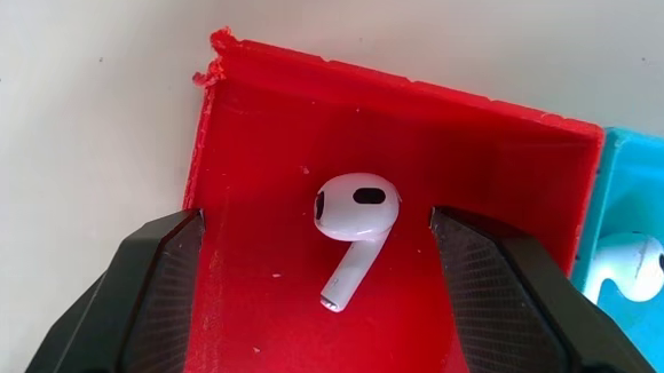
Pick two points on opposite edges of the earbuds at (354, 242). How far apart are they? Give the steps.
Physical size ≈ 1.6 cm
Opposite edges: (315, 223), (377, 254)
Apparent size = sqrt((377 - 315)^2 + (254 - 223)^2) = 69 px
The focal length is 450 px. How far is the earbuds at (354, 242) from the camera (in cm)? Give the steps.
Depth = focal length * physical size / apparent size = 450 * 1.6 / 69 = 10.4 cm
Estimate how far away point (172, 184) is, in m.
0.105
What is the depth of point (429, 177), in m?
0.110
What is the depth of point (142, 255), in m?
0.073
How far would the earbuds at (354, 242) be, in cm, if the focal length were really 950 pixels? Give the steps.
Depth = focal length * physical size / apparent size = 950 * 1.6 / 69 = 22.0 cm
